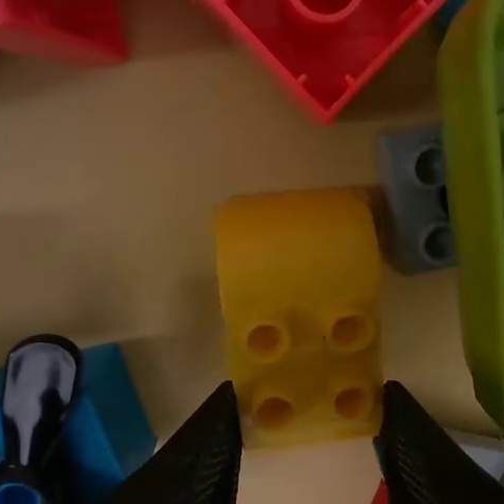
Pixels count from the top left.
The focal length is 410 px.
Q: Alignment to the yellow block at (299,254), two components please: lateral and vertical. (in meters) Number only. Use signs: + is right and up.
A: -0.001, 0.039
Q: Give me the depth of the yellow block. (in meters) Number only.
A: 0.076
